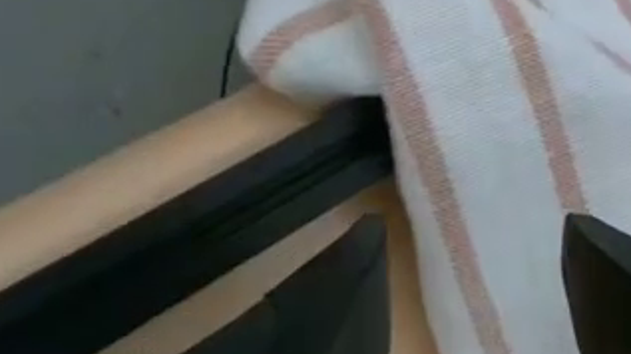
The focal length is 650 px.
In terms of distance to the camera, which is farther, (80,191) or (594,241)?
(80,191)

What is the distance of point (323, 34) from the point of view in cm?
15.2

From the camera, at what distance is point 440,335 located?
16.1 centimetres

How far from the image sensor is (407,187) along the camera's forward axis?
0.495 ft

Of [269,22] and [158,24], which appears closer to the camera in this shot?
[269,22]

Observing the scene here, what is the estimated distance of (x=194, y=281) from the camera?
0.151 metres

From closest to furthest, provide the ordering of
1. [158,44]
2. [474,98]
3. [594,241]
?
[594,241] < [474,98] < [158,44]

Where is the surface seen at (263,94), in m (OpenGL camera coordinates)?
(-0.012, 0.021, -0.165)

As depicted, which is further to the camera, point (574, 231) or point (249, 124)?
point (249, 124)

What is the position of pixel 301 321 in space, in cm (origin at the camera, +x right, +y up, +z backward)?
(-0.1, -1.6, -7.2)

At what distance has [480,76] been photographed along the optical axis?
0.148m

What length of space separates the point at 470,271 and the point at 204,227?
0.064 meters

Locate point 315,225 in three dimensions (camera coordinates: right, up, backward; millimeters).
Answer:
(1, -12, -169)

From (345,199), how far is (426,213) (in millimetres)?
23

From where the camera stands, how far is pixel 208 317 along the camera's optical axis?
160mm

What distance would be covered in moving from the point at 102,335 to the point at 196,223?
29 millimetres

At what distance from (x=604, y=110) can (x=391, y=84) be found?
0.183 feet

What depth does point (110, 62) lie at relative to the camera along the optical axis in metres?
0.983

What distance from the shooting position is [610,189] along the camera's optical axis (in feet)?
0.516

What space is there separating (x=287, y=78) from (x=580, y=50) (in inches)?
2.85

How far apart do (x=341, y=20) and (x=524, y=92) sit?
47 mm

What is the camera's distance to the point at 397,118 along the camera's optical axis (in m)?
0.146

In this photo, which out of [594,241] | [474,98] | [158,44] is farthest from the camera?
[158,44]
